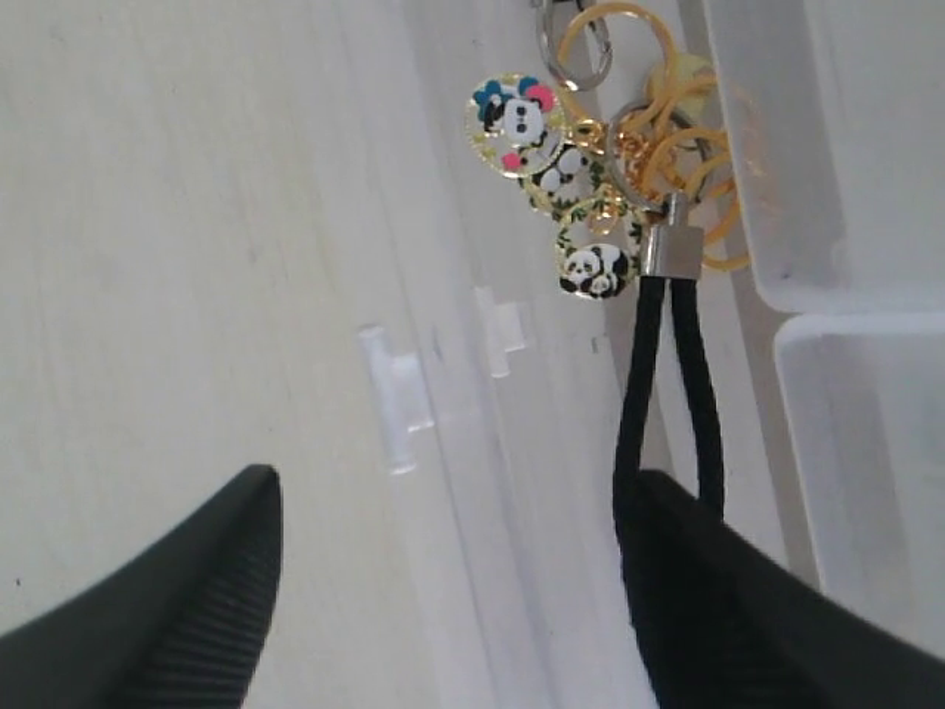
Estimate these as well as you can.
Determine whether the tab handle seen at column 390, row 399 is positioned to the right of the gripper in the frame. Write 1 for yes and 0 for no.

0

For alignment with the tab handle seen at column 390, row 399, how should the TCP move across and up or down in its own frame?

left 0.025 m, then down 0.038 m

